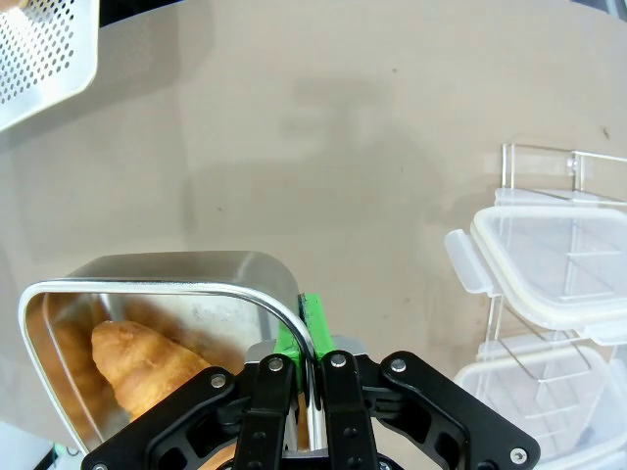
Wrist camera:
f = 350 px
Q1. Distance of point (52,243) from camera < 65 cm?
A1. Yes.

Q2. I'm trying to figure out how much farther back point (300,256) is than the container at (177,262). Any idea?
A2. 17.6 cm farther.

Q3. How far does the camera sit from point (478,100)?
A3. It's about 27.8 cm away.

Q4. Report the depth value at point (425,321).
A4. Looks like 33.7 cm.

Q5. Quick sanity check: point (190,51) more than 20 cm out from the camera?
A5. Yes.

